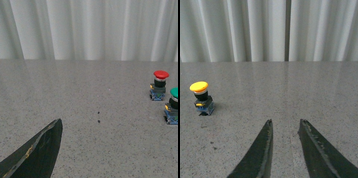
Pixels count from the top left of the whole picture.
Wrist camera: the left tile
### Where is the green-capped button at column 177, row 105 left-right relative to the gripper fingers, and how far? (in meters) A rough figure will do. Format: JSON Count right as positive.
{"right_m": 0.13}

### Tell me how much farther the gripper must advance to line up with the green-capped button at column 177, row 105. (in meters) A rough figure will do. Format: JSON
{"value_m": 0.16}

